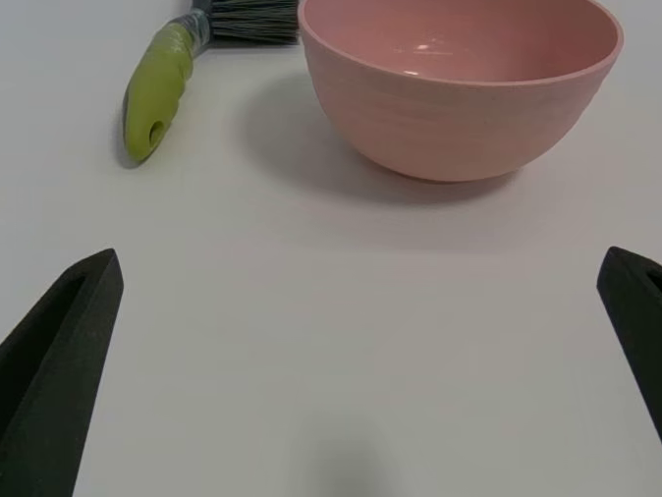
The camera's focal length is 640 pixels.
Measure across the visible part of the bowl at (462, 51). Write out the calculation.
Physical size ≈ 12.5 cm
Opposite edges: (309, 72), (607, 72)
Apparent size = 607 - 309 = 298 px
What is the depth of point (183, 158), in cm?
33.7
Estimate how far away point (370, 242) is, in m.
0.288
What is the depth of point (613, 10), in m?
0.509
